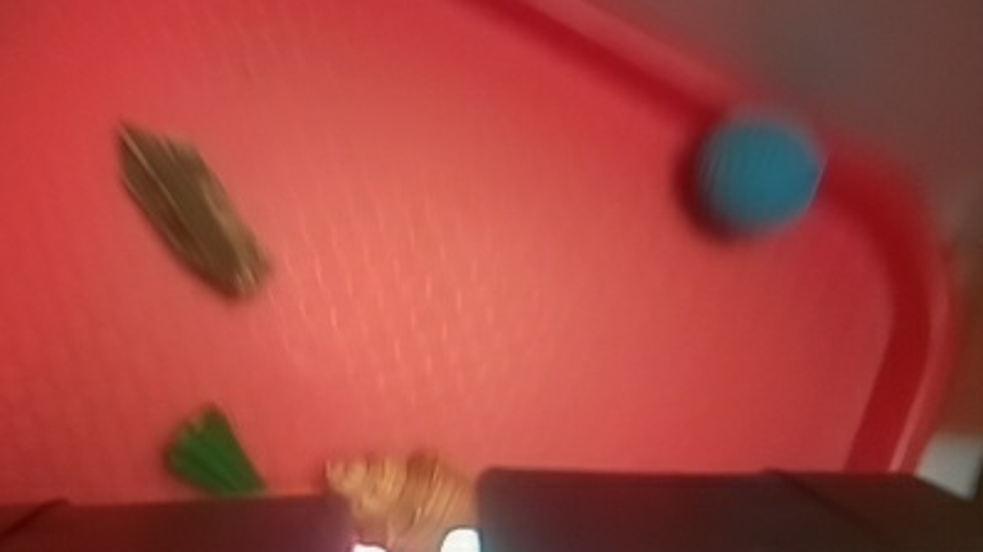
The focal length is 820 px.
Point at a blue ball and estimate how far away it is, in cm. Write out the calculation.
Position in the image: (760, 163)
Opposite edges: (698, 174), (821, 174)
Size in the image = 821 − 698 = 123 px
True size ≈ 4.3 cm
Depth = focal length × true size ÷ size in the image = 820 × 4.3 ÷ 123 = 28.7 cm
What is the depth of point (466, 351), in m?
0.276
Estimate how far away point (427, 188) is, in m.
0.282
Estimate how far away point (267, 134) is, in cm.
27.7
